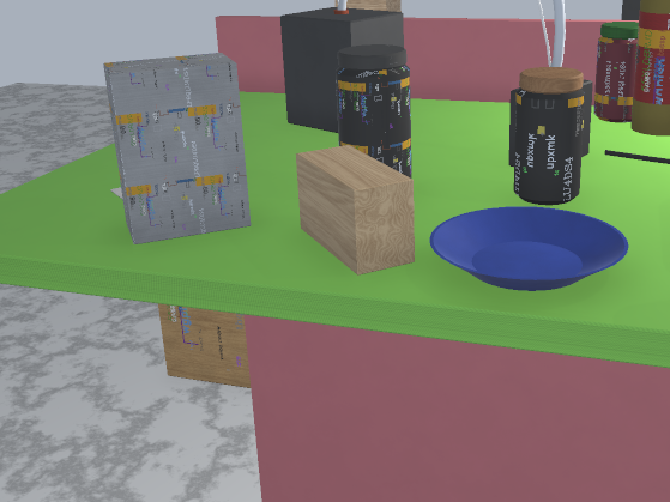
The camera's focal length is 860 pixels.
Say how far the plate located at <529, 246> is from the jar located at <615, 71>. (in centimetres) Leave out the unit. 46.9
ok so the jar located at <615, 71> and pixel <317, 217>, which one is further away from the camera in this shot jar located at <615, 71>
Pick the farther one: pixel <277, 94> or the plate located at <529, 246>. pixel <277, 94>
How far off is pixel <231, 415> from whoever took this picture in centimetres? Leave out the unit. 222.1
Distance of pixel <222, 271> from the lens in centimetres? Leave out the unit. 73.6
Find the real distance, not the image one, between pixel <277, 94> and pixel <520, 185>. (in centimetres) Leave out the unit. 63.2
